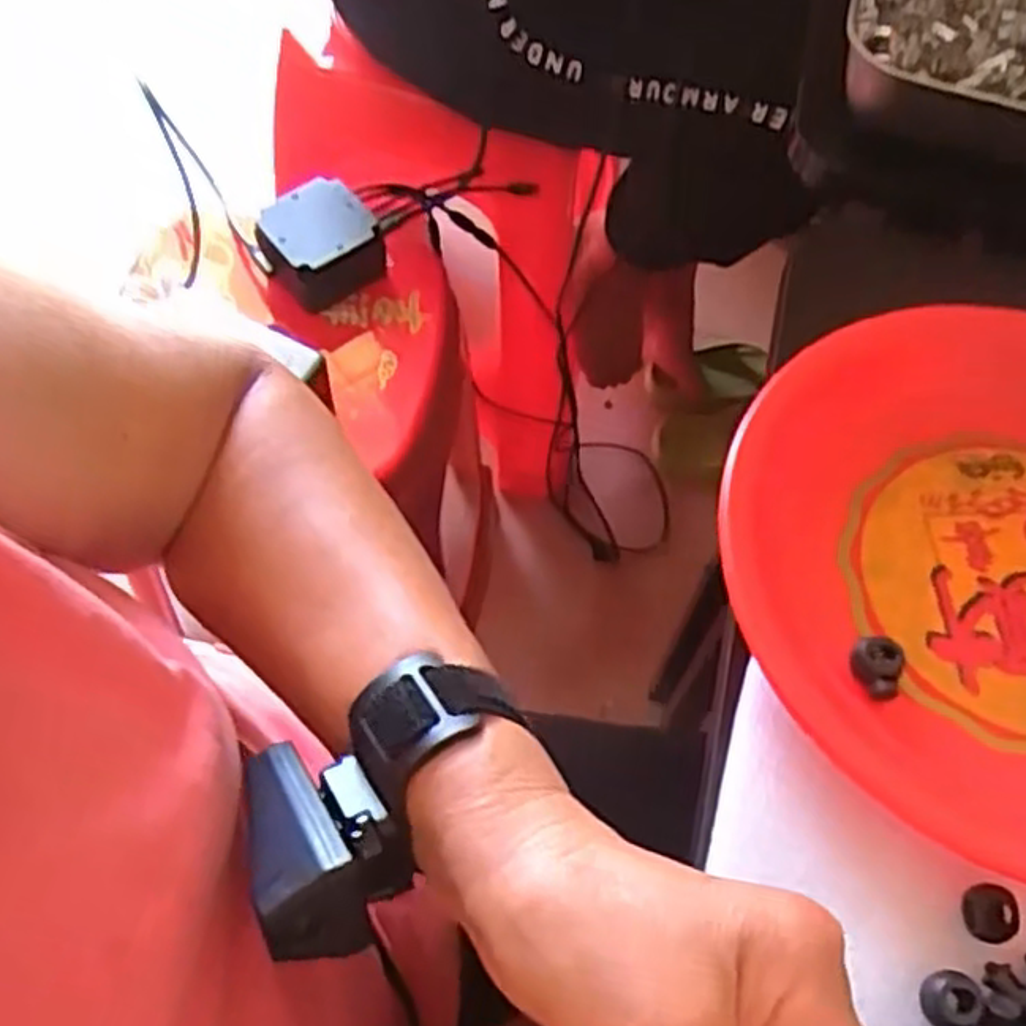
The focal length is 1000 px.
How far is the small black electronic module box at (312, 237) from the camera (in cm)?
79.0
